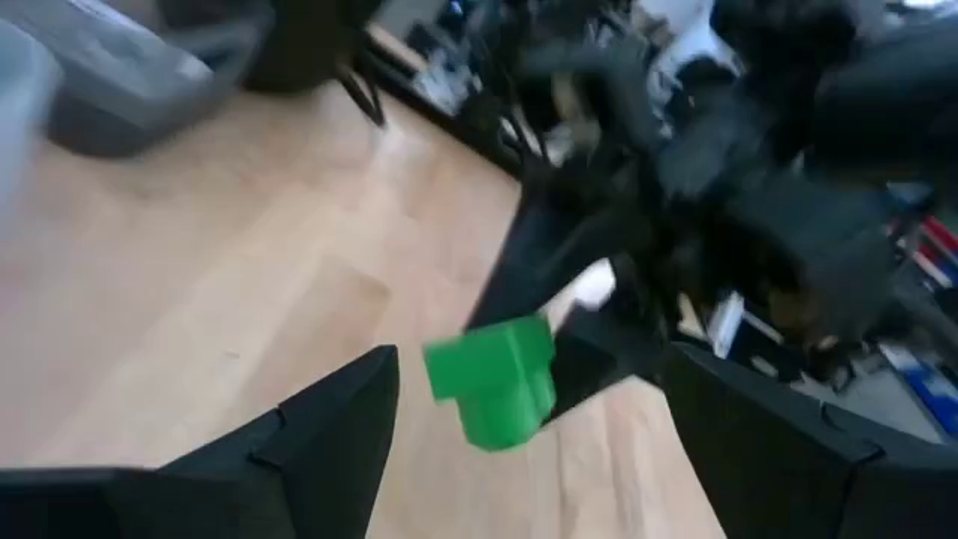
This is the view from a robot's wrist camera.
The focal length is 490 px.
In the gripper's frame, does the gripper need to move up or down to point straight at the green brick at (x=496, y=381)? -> Down.
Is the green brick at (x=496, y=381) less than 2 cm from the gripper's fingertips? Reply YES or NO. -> NO.
